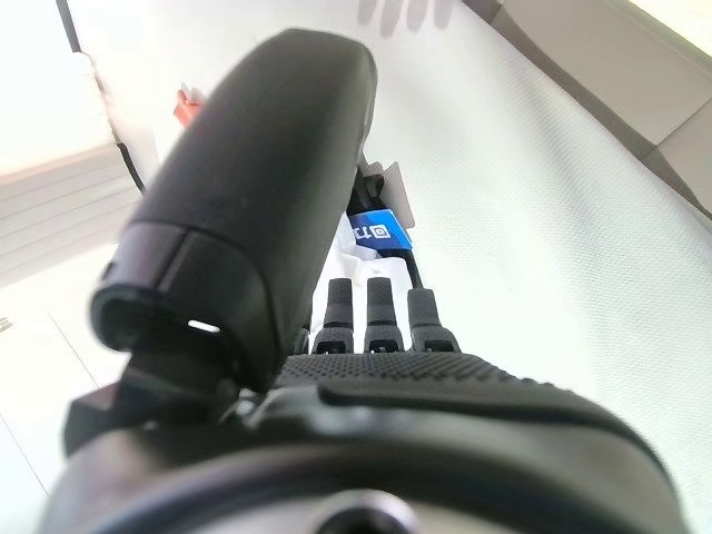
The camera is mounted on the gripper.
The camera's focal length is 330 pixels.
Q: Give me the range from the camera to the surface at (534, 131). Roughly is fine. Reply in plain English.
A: The surface at (534, 131) has a depth from the camera of 338 millimeters.
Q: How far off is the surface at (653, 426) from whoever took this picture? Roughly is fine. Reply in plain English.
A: Seen from the camera, the surface at (653, 426) lies at a depth of 311 millimeters.
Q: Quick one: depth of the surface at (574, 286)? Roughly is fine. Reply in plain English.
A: The z-distance from the camera to the surface at (574, 286) is 321 millimeters.
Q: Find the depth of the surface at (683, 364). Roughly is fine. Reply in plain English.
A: The distance between the lens and the surface at (683, 364) is 298 millimeters.
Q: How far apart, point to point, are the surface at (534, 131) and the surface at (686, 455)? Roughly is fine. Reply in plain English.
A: A straight line from the surface at (534, 131) to the surface at (686, 455) would be 335 millimeters long.
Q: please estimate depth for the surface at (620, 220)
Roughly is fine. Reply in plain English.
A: The range from the camera to the surface at (620, 220) is 315 millimeters.
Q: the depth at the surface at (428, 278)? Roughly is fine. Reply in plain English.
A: The surface at (428, 278) has a depth from the camera of 388 millimeters.
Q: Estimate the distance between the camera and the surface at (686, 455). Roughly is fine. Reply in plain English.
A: The surface at (686, 455) is at a depth of 302 millimeters.
